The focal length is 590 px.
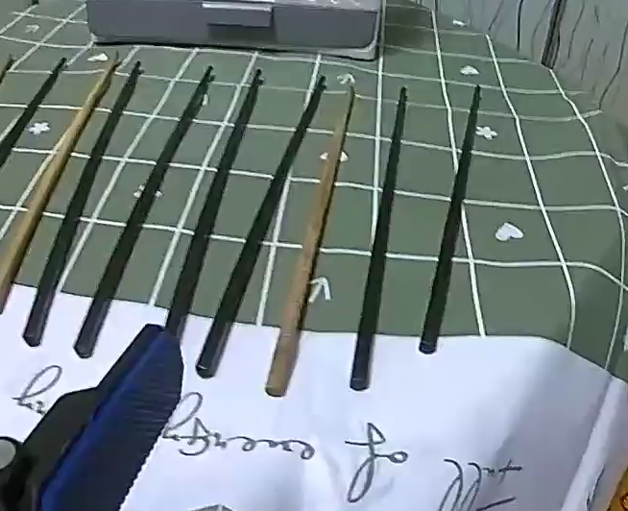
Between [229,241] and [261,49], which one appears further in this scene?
[261,49]

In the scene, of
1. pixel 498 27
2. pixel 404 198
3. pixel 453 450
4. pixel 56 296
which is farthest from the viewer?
pixel 498 27

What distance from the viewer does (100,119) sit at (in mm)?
356

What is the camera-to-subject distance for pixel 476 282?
0.273 m

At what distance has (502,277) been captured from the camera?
0.275 meters

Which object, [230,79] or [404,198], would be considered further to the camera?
[230,79]

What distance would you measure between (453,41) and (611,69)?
33.5cm

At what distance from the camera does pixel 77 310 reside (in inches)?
9.87

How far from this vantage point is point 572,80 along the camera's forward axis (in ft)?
2.309

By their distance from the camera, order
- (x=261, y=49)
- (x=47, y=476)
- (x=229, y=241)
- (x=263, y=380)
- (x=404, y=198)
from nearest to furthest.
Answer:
(x=47, y=476) < (x=263, y=380) < (x=229, y=241) < (x=404, y=198) < (x=261, y=49)

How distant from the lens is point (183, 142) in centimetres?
34.2

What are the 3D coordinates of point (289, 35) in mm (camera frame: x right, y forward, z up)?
(-22, 427, 165)

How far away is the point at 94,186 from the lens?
1.017ft

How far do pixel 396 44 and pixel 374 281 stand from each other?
27.3cm

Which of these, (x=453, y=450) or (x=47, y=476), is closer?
(x=47, y=476)

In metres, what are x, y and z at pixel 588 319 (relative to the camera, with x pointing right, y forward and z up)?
(0.132, 0.267, -0.034)

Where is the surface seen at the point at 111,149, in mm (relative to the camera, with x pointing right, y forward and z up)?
(-122, 335, 59)

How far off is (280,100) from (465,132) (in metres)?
0.124

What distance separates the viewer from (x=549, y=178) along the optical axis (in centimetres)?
33.6

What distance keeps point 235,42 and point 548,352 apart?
32.3 cm

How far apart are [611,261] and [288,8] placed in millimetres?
288

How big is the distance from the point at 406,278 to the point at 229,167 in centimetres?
12.0

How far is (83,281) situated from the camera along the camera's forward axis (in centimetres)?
26.3
